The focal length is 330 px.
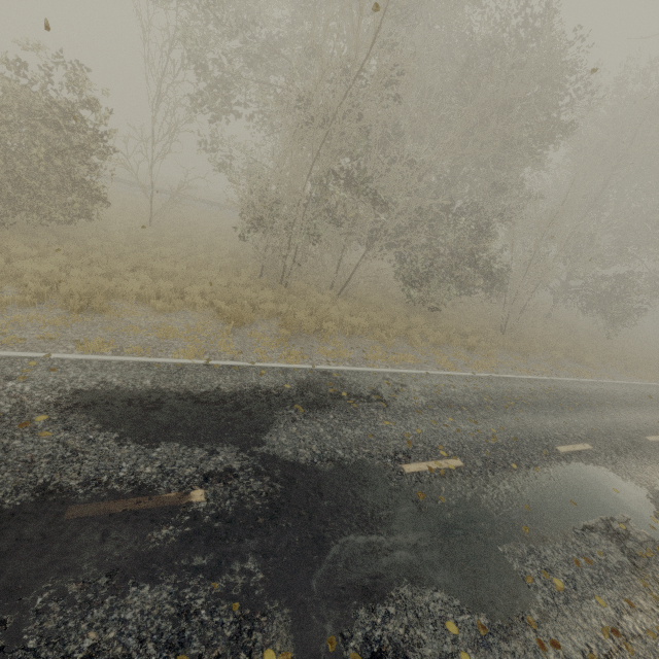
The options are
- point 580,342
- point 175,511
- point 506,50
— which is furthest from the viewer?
point 580,342

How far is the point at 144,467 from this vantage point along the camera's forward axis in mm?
4598

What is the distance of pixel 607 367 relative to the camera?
19.1 metres

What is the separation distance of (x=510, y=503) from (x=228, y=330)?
7.73 metres

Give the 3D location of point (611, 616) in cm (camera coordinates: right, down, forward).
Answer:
(400, 407, 468)

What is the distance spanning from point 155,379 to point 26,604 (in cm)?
382

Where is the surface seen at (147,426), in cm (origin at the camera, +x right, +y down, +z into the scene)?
(-291, 156, 528)

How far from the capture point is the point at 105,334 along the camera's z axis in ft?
25.3

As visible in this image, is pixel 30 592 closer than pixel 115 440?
Yes

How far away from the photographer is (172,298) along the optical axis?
9.92 m

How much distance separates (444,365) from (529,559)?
717 centimetres

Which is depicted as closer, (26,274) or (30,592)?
(30,592)

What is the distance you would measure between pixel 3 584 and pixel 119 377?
11.7ft

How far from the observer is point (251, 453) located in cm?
538

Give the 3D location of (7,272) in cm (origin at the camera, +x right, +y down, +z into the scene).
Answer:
(-883, -157, 905)

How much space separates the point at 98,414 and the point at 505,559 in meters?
6.68

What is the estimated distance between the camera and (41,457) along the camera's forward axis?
431 cm

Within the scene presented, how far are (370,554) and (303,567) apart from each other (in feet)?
3.14

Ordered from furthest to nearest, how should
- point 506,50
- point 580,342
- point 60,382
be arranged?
point 580,342
point 506,50
point 60,382

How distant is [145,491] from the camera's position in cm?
429

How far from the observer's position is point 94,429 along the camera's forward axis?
4938mm

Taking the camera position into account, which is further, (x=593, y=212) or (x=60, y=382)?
(x=593, y=212)

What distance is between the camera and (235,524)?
4242 millimetres
